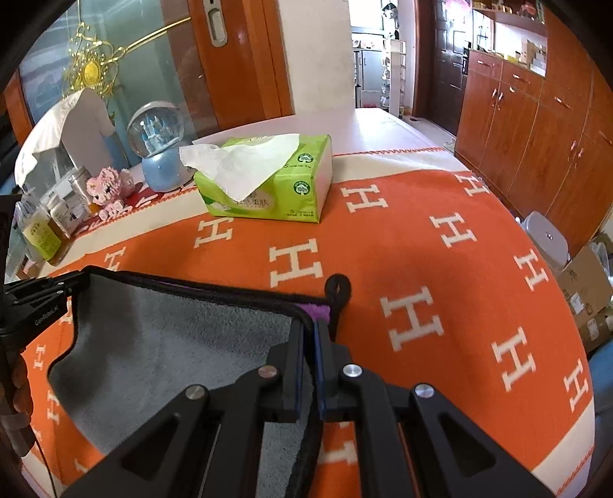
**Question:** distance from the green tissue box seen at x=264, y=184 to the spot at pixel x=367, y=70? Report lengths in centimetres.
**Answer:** 310.2 cm

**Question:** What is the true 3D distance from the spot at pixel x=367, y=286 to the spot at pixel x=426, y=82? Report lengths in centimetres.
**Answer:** 317.9 cm

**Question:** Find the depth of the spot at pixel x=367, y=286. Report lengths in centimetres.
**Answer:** 19.0 cm

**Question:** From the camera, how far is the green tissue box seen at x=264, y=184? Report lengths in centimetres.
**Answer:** 20.2 cm

